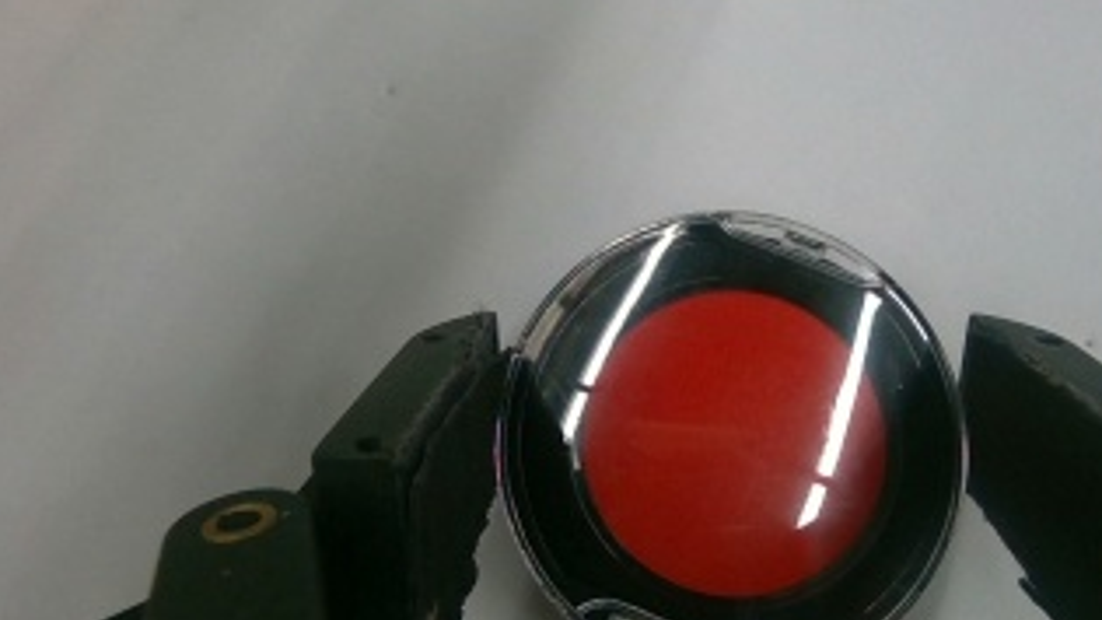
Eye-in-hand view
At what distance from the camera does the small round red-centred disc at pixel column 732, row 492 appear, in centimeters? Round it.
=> Estimated at 9 centimeters.
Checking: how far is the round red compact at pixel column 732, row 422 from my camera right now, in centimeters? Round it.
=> I'd say 9 centimeters.
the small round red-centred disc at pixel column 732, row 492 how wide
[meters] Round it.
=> Something like 0.04 meters.
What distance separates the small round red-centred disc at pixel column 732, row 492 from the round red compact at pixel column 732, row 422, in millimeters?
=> Approximately 8 millimeters.
